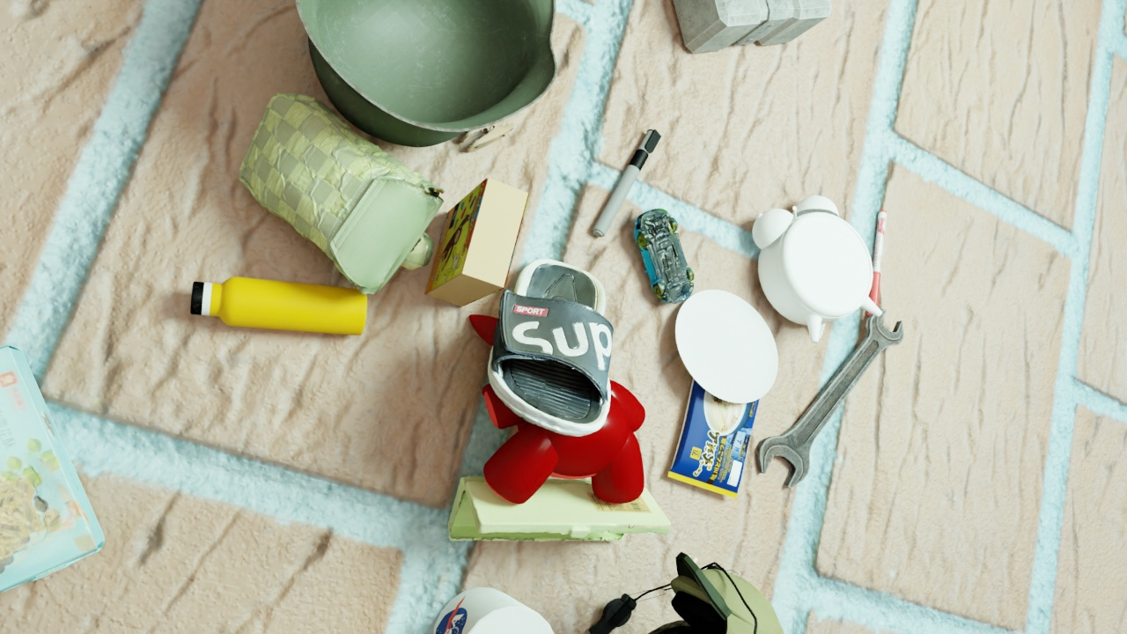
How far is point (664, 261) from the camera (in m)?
0.865
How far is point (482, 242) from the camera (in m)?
0.727
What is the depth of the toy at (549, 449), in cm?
76.7
